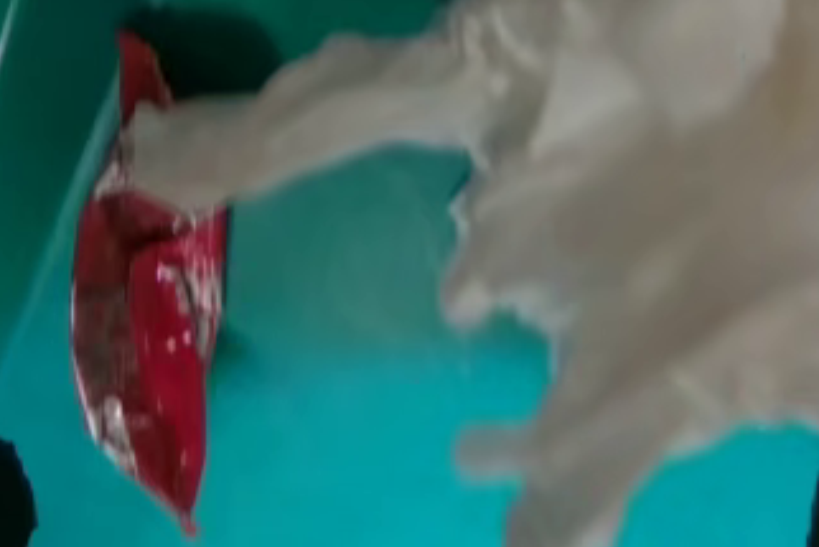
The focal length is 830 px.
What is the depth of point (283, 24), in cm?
12.0
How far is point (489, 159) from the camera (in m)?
0.091
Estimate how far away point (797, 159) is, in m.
0.069
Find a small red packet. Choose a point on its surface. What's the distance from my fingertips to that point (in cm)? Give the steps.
Where the fingertips would meet: pixel (413, 485), depth ≈ 9.5 cm
Small red packet: pixel (151, 250), depth ≈ 13.6 cm
Forward = object depth - fingertip depth = 13.6 - 9.5 = 4.1 cm
Right of the fingertips ≈ -4.3 cm
Down from the fingertips ≈ -2.4 cm
Straight-line distance = √(forward² + right² + down²) = √(4.1² + (-4.3)² + (-2.4)²) = 6.4 cm
